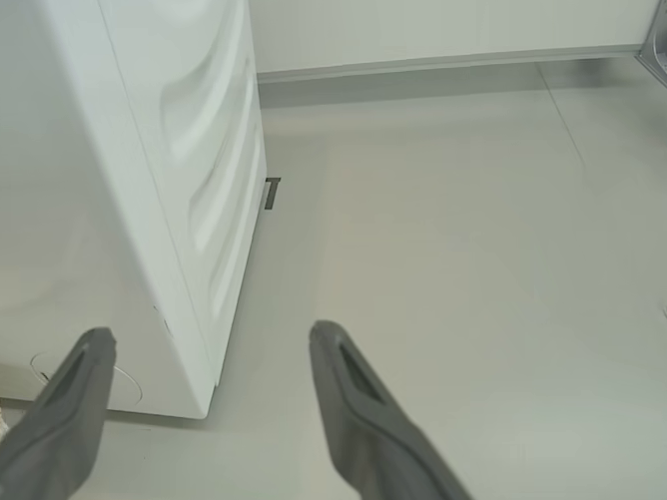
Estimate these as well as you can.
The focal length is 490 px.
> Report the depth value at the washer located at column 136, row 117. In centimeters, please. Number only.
28.9
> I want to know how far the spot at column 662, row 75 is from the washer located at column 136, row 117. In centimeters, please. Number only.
82.7
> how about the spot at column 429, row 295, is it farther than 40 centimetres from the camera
Yes.
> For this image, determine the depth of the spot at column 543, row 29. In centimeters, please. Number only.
84.8
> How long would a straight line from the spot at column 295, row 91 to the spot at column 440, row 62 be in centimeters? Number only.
25.6
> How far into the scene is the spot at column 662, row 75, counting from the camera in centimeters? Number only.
84.4
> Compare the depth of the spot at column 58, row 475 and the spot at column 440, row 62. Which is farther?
spot at column 440, row 62
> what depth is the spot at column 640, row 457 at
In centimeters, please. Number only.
49.0
